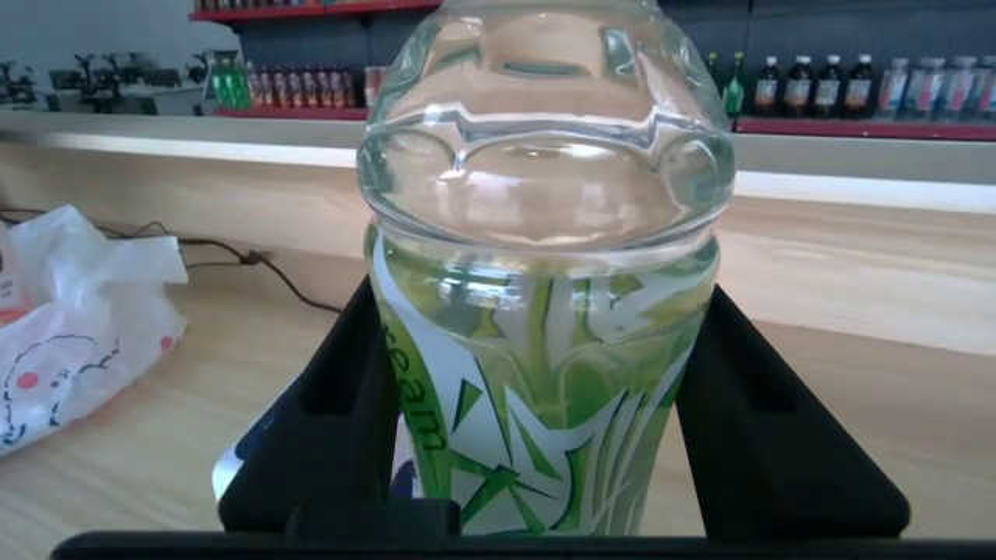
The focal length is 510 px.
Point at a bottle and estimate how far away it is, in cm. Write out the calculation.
Position in the image: (800, 75)
Opposite edges: (793, 118), (804, 55)
Span in the image = √((804 − 793)² + (118 − 55)²) = 64 px
Physical span ≈ 20.7 cm
Depth = focal length × physical span ÷ span in the image = 510 × 20.7 ÷ 64 = 165.0 cm
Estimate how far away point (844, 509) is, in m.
0.065
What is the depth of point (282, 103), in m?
2.111
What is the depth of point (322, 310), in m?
0.543
